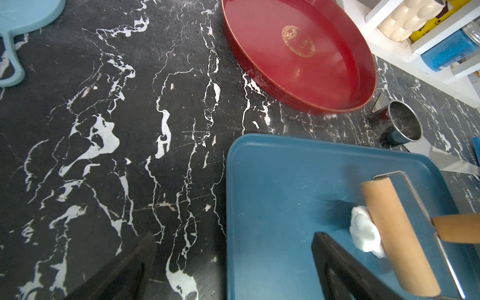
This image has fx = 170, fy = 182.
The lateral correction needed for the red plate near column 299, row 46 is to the right.
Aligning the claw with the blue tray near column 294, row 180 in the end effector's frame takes 7.2 cm to the right and 3.8 cm down.
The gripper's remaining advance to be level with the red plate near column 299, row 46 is 28.4 cm.
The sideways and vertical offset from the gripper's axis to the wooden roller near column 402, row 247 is 16.4 cm to the right and 6.8 cm down.
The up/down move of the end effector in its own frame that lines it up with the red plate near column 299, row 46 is 10.3 cm up.
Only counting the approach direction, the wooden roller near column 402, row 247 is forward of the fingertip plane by 4.2 cm.
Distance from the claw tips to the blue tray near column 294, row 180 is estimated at 13.0 cm.
